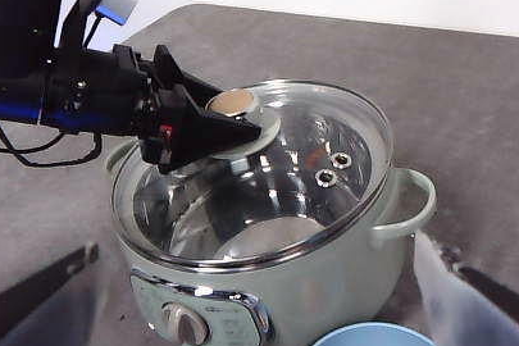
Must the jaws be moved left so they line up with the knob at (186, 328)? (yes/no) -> Yes.
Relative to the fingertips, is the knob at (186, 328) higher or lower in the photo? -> Lower.
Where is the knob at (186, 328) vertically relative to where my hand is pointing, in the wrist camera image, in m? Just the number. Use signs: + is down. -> 0.204
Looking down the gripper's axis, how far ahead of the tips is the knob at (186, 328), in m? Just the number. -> 0.230
